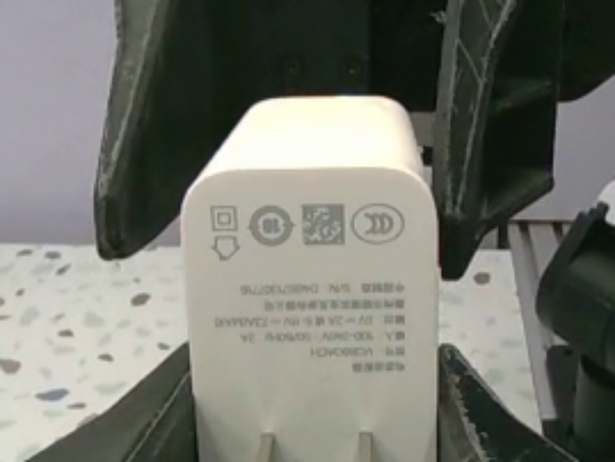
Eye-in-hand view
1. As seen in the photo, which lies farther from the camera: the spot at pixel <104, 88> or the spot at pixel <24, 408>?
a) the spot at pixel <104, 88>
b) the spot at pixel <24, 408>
a
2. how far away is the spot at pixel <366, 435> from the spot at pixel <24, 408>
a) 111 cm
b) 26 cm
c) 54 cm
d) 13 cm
c
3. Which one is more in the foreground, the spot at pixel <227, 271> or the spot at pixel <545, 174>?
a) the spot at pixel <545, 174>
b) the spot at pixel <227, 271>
b
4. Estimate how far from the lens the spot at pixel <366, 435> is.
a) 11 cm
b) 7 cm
a
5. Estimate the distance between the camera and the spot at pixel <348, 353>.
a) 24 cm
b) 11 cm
b
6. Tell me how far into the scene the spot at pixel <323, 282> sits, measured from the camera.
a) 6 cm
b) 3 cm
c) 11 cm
c
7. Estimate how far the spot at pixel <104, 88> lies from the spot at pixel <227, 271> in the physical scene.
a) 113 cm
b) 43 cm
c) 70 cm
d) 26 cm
c
